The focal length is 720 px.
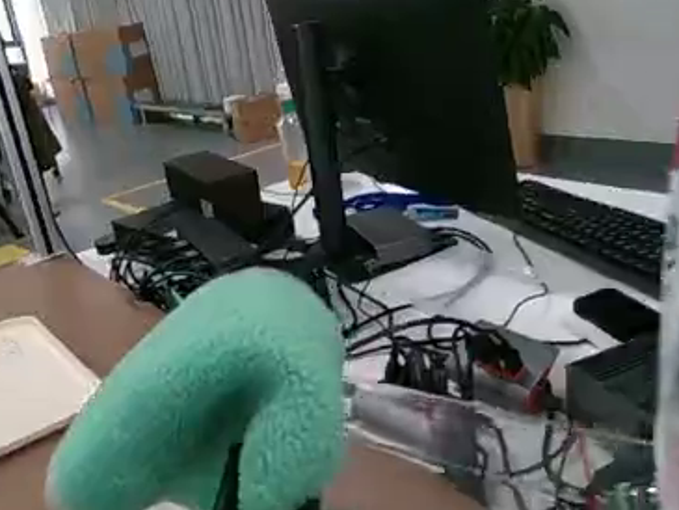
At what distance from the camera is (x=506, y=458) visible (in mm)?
544

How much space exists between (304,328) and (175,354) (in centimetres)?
2.6

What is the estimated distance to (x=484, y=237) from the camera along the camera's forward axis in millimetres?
1030

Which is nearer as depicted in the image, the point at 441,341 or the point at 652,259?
the point at 441,341

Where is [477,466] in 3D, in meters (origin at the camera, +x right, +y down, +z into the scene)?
(0.105, 0.162, 0.562)

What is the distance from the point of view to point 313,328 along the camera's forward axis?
14.7 centimetres

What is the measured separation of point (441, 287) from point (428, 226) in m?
0.221

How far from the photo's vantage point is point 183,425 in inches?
5.65

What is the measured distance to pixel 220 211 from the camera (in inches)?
42.54

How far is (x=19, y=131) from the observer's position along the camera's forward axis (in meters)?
1.118

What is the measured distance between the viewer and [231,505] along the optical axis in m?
0.124

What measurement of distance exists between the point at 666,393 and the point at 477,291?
2.292ft

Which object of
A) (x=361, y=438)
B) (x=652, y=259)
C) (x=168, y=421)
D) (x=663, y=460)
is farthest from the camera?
(x=652, y=259)

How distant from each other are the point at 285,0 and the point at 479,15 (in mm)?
413

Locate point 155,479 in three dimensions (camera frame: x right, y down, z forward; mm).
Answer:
(-37, 45, 146)

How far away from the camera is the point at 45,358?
840 mm

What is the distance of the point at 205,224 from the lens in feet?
3.474

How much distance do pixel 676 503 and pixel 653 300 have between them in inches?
26.07

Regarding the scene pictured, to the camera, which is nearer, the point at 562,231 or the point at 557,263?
the point at 557,263

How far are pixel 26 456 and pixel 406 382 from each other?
0.360m

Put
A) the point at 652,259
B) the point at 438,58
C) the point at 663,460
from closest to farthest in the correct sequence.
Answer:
1. the point at 663,460
2. the point at 438,58
3. the point at 652,259

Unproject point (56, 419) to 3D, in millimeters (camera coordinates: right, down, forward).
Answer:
(-280, 163, 712)

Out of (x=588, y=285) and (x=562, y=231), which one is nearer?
(x=588, y=285)
